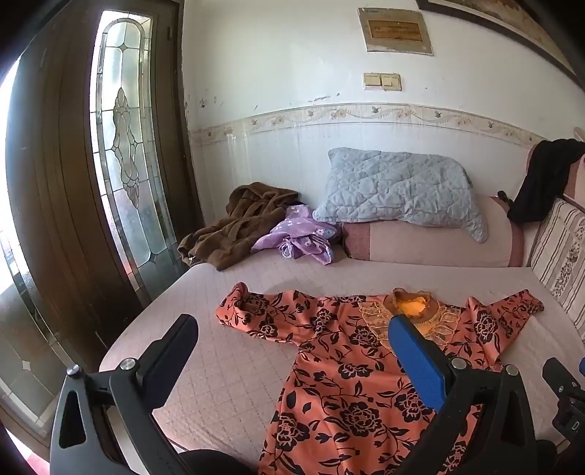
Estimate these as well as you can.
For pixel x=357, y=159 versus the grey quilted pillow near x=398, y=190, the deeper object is pixel x=357, y=159.
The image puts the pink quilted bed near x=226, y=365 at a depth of 14.9 inches.
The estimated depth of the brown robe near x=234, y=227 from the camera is 31.6 inches.
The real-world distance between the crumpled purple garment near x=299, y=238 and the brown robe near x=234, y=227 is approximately 10.2 inches.
